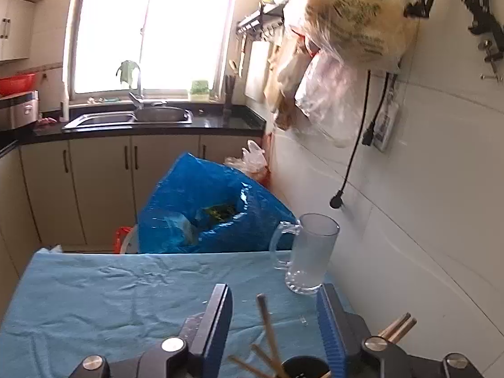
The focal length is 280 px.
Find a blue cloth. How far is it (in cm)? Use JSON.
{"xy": [74, 308], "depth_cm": 39.3}
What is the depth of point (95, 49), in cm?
136.2
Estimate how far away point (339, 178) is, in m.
0.777
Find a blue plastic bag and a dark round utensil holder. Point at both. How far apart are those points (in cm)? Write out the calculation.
Blue plastic bag: pixel (174, 222), depth ≈ 77.8 cm
Dark round utensil holder: pixel (303, 368), depth ≈ 31.5 cm
Gap across the image ≈ 38.2 cm
Depth gap = 77.8 - 31.5 = 46.3 cm
Straight-line distance = √(gap across the image² + depth gap²) = √(38.2² + 46.3²) = 60.0 cm
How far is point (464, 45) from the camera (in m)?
0.333
